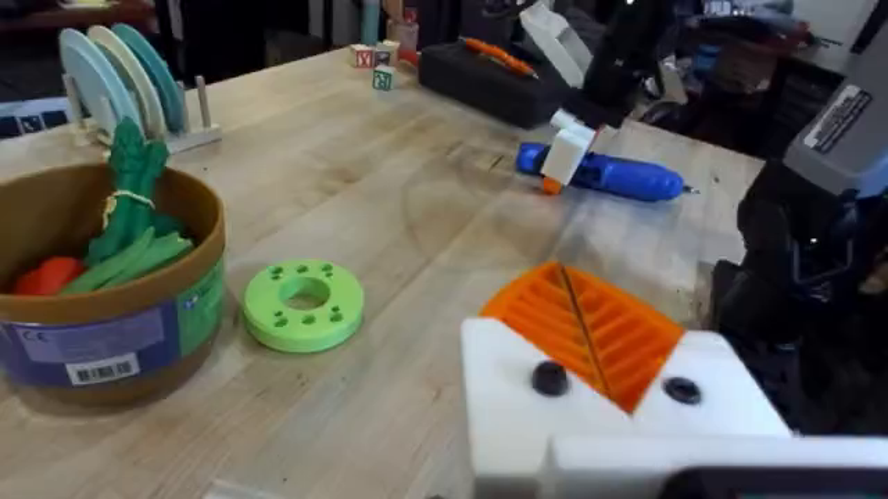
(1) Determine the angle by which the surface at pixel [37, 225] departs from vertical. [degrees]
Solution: 7°
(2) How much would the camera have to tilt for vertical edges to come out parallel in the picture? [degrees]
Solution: 35°
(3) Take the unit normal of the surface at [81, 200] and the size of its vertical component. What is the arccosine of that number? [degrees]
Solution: 87°
